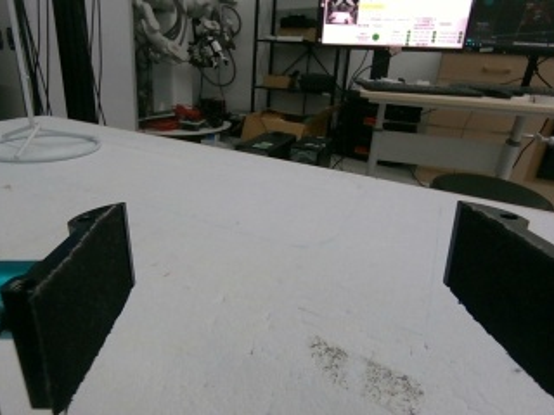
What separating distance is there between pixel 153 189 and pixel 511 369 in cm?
30.3

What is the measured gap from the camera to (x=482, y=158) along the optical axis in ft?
5.378

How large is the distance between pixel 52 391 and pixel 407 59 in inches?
123.02

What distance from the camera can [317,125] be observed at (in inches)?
106.35

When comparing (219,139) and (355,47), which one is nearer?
(355,47)

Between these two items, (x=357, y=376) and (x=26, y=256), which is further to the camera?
(x=26, y=256)

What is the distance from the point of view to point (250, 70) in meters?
3.252

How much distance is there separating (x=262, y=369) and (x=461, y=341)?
104 mm

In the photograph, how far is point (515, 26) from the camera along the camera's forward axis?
1.521m

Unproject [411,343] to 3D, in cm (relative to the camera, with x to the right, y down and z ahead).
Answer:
(6.7, 6.8, 19.3)

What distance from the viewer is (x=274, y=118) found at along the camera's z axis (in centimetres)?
275.6

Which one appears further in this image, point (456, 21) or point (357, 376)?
point (456, 21)

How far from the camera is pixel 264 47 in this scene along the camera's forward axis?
322.1 centimetres

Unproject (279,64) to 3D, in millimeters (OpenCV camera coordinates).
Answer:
(18, -1237, 3260)

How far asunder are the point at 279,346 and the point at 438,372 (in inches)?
2.88

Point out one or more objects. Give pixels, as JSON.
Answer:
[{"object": "wire stand", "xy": [40, 142]}]

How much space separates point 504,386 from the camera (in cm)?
17.3

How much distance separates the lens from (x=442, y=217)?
0.350 m
